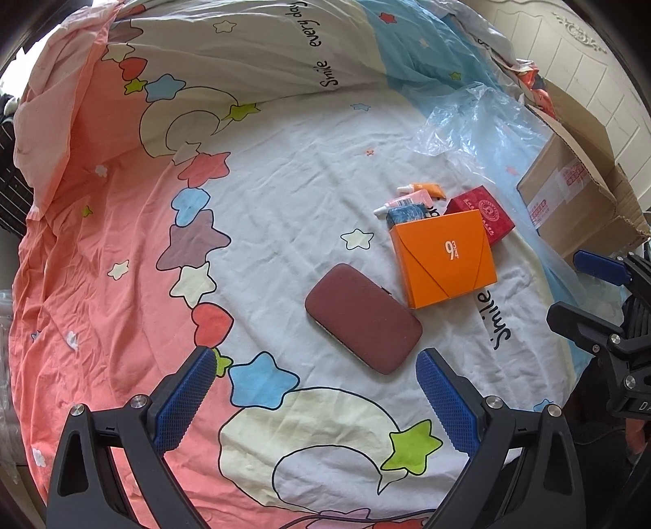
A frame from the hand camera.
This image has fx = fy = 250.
Does the gap between the lens and the maroon case at pixel (362, 318) exceed 50 cm?
[A] No
[B] Yes
Answer:
A
is the spot at (376, 188) nearer to camera compared to the spot at (172, 318)
[A] Yes
[B] No
Answer:
B
Depth to the spot at (456, 307), please.
[A] 45.5 cm
[B] 10.9 cm
[C] 22.3 cm
[D] 92.9 cm
Answer:
C
How far away does the spot at (346, 330) sit from the point where this was shot?
[A] 21.5 cm
[B] 34.3 cm
Answer:
A
What's the range from the camera to the spot at (320, 373)?
[A] 41.0 cm
[B] 21.2 cm
[C] 79.0 cm
Answer:
B
Depth reading at the spot at (247, 110)?
[A] 35.7 cm
[B] 17.3 cm
Answer:
A
